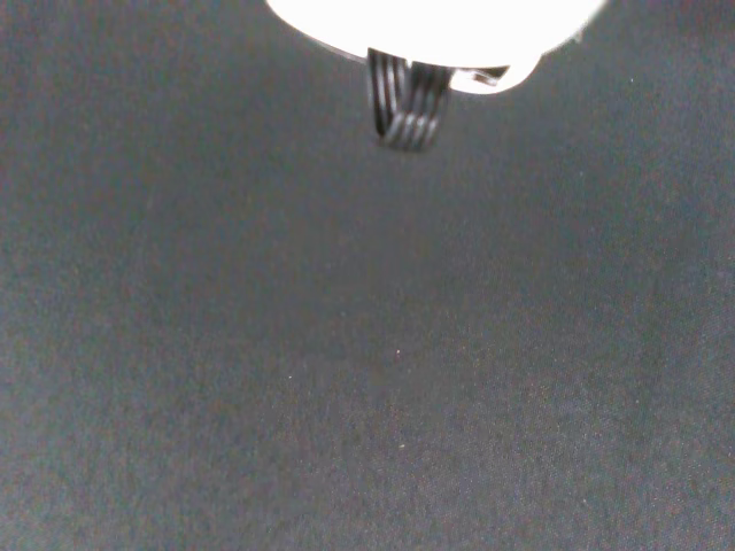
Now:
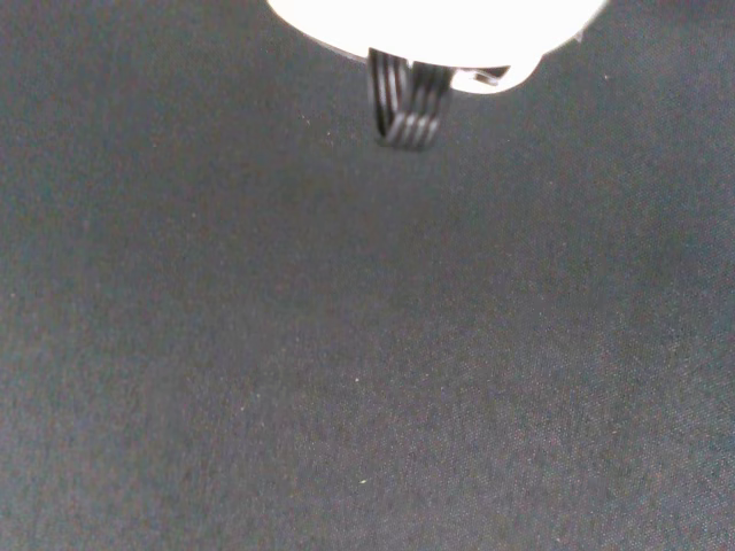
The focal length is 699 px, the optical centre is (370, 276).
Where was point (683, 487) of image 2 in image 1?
[699, 454]
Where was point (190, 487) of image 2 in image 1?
[240, 449]
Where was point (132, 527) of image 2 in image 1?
[184, 486]
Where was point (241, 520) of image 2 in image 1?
[287, 481]
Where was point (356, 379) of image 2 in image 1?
[397, 351]
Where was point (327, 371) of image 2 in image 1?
[371, 344]
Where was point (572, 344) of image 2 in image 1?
[598, 322]
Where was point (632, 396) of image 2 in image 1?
[652, 370]
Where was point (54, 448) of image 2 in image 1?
[113, 412]
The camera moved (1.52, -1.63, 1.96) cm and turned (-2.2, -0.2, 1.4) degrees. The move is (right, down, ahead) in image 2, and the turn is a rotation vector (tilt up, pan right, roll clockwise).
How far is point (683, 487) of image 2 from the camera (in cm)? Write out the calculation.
Match in image 1: (699, 454)
Lens distortion: small
Corrected for the turn = (699, 454) rotated by (2.2, 0.2, -1.4) degrees = (703, 418)
Disparity in y = 418 - 487 = -69 px
Pixels from centre = 418 - 276 = 142 px
Depth = (focal length * move down - pixels from centre * move ahead) / disparity = (699 * (-1.63) - 142 * 1.96) / (-69) = (-1139.37 - 278.32) / (-69) = -1417.69 / (-69) = 20.5 cm
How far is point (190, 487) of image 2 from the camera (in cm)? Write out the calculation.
Match in image 1: (240, 449)
Lens distortion: small
Corrected for the turn = (240, 449) rotated by (2.2, 0.2, -1.4) degrees = (248, 424)
Disparity in y = 424 - 487 = -63 px
Pixels from centre = 424 - 276 = 148 px
Depth = (focal length * move down - pixels from centre * move ahead) / disparity = (699 * (-1.63) - 148 * 1.96) / (-63) = (-1139.37 - 290.08) / (-63) = -1429.45 / (-63) = 22.7 cm
